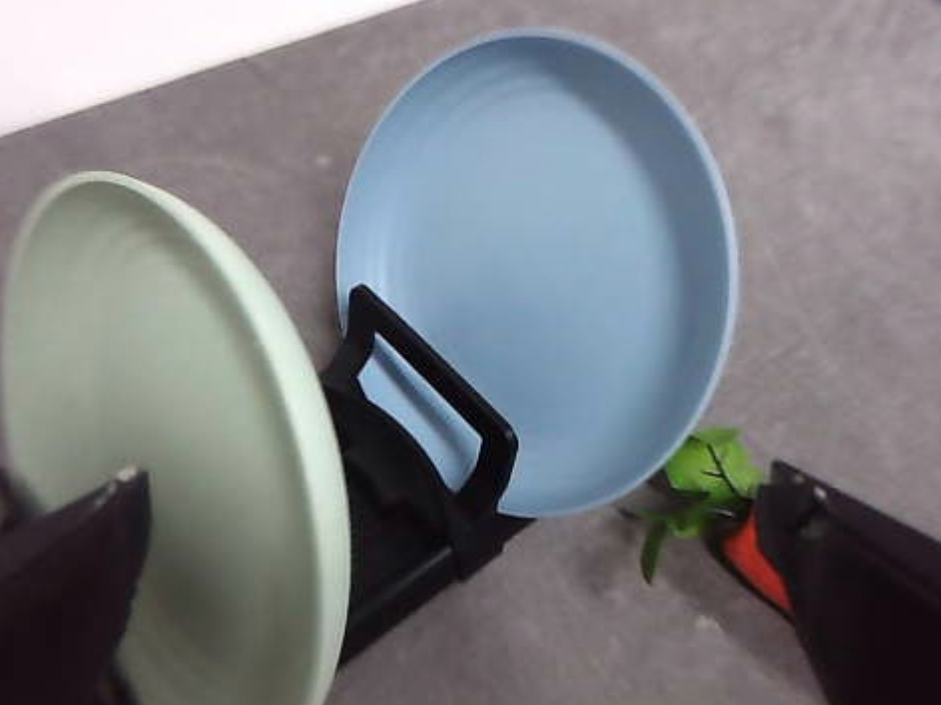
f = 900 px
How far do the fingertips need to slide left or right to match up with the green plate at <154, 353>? Centering the tool tip on the green plate at <154, 353> calls for a sideways translation of 100 mm to the left.
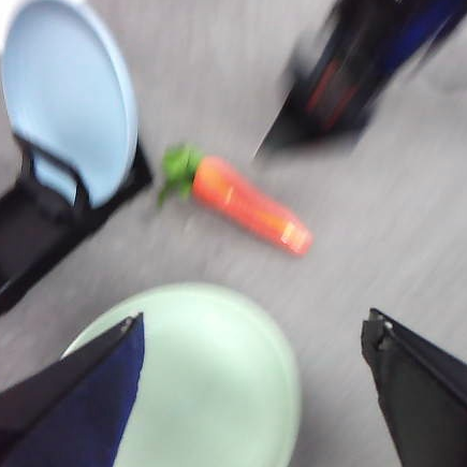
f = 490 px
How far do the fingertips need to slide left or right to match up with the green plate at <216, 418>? Centering the tool tip on the green plate at <216, 418> calls for a sideways translation of 31 mm to the left.
